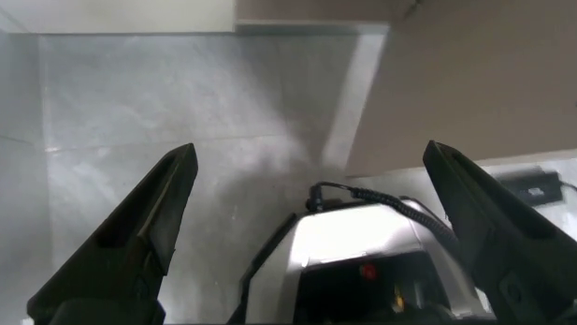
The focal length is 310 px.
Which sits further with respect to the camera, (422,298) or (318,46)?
(318,46)

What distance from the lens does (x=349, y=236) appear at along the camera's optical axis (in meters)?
0.562

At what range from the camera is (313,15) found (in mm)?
653

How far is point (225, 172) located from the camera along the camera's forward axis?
2.510ft

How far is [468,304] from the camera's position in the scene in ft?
1.932

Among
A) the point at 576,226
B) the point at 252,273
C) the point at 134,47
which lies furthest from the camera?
the point at 576,226

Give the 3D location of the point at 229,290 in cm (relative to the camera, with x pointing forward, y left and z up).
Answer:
(75.7, 14.9, -32.3)

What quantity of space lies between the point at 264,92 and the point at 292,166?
0.205 metres

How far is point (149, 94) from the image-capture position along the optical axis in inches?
29.05

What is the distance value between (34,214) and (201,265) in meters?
0.369

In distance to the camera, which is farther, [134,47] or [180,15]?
[134,47]

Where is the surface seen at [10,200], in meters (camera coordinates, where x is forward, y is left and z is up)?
(0.566, 0.526, -0.073)

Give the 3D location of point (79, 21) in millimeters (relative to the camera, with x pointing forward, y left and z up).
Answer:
(560, 388, 262)

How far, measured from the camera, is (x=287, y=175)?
31.36 inches

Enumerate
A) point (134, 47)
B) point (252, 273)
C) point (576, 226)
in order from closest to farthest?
point (252, 273), point (134, 47), point (576, 226)

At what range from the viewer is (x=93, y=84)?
0.714m

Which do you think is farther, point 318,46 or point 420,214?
point 318,46

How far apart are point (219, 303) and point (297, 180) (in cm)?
36.9

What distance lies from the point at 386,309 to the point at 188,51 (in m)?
0.724

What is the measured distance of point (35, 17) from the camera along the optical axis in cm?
53.9

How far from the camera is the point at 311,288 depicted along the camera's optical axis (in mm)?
545

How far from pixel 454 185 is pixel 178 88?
0.748m

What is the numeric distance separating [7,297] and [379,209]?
0.700m
